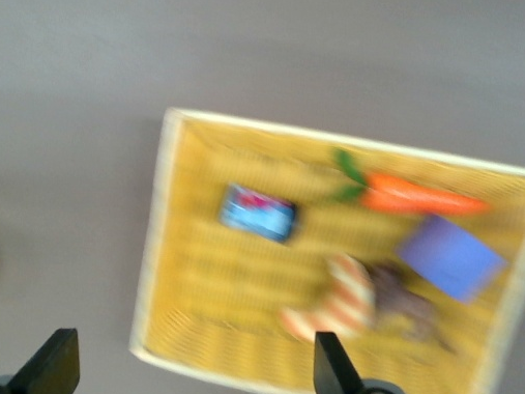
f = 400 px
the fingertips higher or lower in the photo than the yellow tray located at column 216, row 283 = Lower.
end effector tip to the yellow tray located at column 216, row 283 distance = 33 centimetres.
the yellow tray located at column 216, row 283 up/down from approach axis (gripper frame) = Down 9 centimetres.
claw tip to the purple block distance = 34 centimetres.
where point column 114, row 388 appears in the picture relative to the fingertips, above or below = Below.
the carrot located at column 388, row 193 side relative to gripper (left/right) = Right.
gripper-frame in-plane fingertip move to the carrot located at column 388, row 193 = Right 18 centimetres / up 3 centimetres.
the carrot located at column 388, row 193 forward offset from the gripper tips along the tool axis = 26 centimetres.
